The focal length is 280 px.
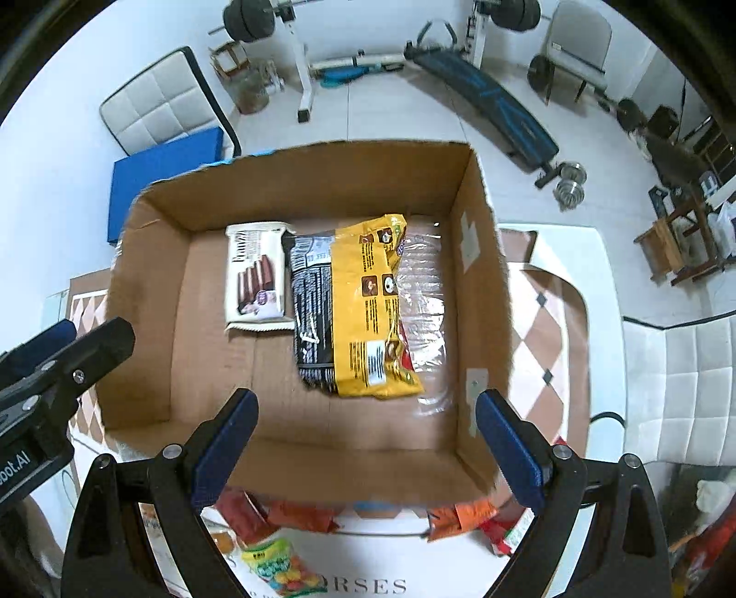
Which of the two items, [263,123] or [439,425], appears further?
[263,123]

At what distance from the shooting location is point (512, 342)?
5.95 inches

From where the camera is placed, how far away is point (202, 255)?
302 mm

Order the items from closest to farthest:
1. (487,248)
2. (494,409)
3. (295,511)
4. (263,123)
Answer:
(494,409) → (487,248) → (295,511) → (263,123)

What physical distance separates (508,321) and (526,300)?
0.14 metres

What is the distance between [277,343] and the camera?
273 mm

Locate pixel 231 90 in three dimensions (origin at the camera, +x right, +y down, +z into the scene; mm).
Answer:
(-783, -1288, 1142)

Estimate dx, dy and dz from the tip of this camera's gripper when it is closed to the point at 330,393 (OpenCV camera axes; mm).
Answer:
(-34, 39, 128)

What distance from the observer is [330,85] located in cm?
131.2

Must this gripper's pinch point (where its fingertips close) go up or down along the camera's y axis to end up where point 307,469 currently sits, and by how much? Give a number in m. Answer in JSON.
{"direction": "down", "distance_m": 0.083}

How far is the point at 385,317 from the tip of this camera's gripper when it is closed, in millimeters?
103

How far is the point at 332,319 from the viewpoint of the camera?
23.3 centimetres

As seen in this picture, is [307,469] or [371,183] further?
[371,183]

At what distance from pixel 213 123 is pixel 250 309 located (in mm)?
777

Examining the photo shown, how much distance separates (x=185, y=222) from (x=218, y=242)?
5.2 cm

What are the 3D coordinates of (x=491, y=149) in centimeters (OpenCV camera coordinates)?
(60.7, -78.7, 111.8)

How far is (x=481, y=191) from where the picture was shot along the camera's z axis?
178 millimetres

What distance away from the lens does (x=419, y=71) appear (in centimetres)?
128.8

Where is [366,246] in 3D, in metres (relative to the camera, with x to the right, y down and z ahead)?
(0.001, -0.055, 0.237)

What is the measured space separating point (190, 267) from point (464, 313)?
313 millimetres

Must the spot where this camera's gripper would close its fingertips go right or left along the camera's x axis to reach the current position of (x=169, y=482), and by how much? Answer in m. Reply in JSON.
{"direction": "left", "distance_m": 0.051}

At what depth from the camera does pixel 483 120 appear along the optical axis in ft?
3.81

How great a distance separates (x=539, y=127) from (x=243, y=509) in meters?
1.67

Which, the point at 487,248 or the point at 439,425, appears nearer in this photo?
the point at 487,248

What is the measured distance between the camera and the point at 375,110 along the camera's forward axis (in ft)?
4.04

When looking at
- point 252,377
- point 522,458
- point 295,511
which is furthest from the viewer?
point 252,377

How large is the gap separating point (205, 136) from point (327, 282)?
0.75m
